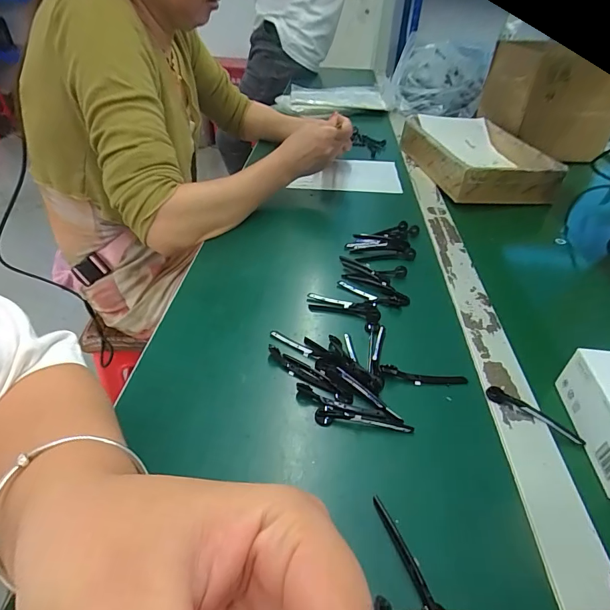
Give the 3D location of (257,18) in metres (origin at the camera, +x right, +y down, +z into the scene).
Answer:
(-0.154, -0.934, 1.274)

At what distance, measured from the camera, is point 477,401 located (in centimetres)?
31.9

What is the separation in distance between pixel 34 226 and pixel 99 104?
172.7 cm

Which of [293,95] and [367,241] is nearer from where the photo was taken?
[367,241]

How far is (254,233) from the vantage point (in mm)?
533

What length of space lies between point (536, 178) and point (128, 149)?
0.566 meters

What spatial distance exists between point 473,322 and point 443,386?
9.9cm

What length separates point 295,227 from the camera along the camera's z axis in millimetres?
552

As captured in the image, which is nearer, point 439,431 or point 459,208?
point 439,431

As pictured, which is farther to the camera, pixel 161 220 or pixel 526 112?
pixel 526 112

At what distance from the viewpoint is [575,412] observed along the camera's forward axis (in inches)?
12.27

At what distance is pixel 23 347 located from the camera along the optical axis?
23.9 cm

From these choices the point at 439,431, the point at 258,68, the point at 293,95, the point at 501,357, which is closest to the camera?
the point at 439,431

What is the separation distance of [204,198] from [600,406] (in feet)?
1.436

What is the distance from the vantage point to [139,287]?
2.302 feet

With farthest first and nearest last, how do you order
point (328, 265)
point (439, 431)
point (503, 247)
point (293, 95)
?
point (293, 95)
point (503, 247)
point (328, 265)
point (439, 431)

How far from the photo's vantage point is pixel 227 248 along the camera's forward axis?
50.0 cm

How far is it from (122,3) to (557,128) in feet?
2.383

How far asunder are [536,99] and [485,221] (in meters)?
0.257

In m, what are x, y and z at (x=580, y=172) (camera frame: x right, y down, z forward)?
(0.515, -0.246, 0.729)

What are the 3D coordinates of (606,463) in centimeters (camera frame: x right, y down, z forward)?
(21.2, 11.1, 27.4)

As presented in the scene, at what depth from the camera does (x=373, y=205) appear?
2.005 feet

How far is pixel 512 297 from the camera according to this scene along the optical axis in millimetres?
714
